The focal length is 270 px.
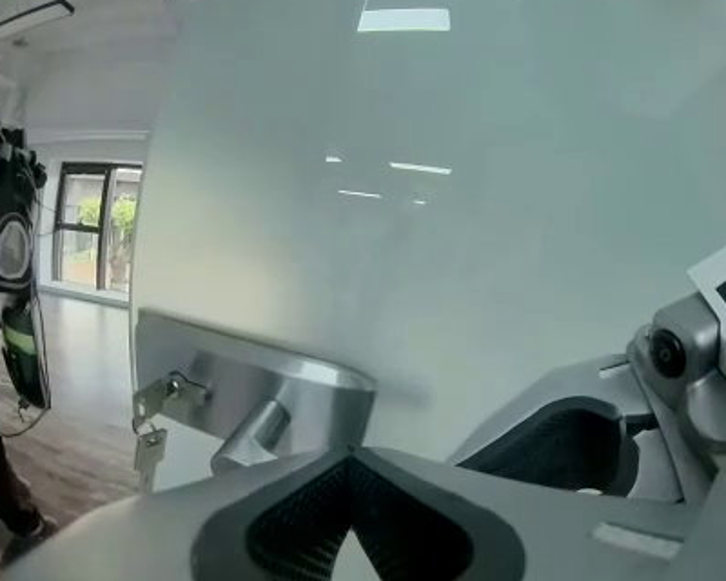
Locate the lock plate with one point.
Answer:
(258, 384)

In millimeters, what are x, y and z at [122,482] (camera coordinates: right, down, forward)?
(-1084, 845, 799)

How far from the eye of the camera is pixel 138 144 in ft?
7.57

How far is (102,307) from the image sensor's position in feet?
7.69

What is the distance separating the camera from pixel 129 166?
7.869 ft

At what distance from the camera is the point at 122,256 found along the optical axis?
2.64 m

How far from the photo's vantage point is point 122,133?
1.92 m

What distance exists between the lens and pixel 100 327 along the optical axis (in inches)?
77.45

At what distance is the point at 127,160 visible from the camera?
2305 mm

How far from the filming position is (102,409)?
44.73 inches
